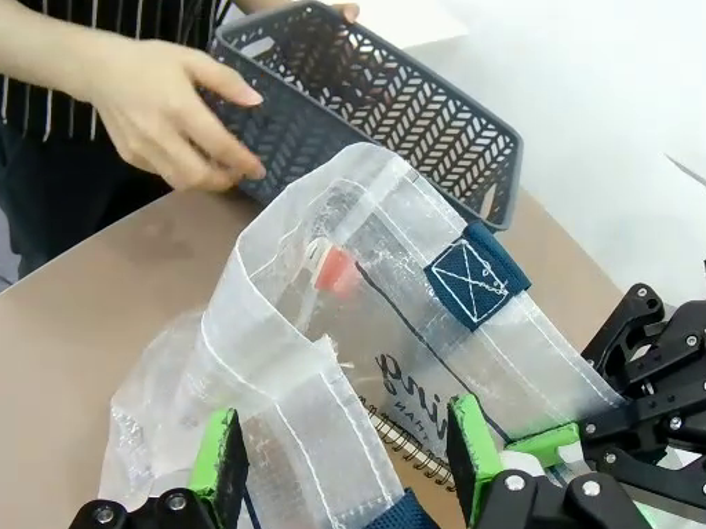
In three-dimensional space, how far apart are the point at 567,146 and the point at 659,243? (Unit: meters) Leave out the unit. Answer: 0.391
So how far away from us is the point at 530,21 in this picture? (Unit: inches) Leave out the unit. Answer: 46.6
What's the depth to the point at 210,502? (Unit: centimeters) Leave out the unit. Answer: 10.1
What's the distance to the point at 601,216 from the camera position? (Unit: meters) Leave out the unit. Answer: 1.331
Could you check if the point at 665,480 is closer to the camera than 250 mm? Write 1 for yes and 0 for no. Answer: 1
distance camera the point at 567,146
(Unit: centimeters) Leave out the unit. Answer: 129.9
